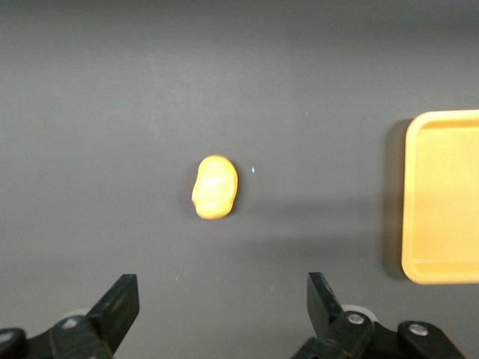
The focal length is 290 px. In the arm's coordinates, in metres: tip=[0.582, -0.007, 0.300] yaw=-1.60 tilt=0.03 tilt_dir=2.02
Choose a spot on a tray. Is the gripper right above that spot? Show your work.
Tray: pixel (441, 171)
Where the gripper would land: (239, 202)
Gap right in the picture ≈ 0.319 m
Gap up in the picture ≈ 0.043 m
Picture right, in the arm's axes = (cos(yaw), sin(yaw)) = (cos(-1.60), sin(-1.60)) = (-0.029, -1.000)
Picture up, in the arm's axes = (-sin(yaw), cos(yaw)) = (1.000, -0.029)
Move = gap right * picture right + gap up * picture up = 0.319 * (-0.029, -1.000) + 0.043 * (1.000, -0.029) = (0.034, -0.320) m
Goal = tip + move = (0.582, -0.007) + (0.034, -0.320) = (0.616, -0.327) m
Distance to move = sqrt(0.034^2 + (-0.320)^2) = 0.322 m
Lined up (within 0.02 m)? 0.322 >= 0.02, so no
